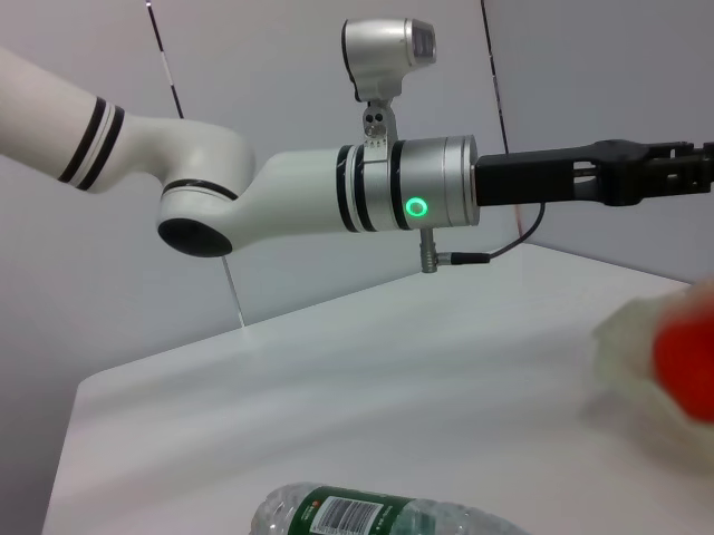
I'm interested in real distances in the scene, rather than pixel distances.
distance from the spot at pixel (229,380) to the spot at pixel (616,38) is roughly 20.1 inches
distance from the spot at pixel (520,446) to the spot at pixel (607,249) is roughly 15.5 inches
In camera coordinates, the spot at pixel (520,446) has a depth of 18.0 inches.
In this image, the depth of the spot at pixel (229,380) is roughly 27.4 inches.
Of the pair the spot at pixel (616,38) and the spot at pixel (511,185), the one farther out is the spot at pixel (616,38).
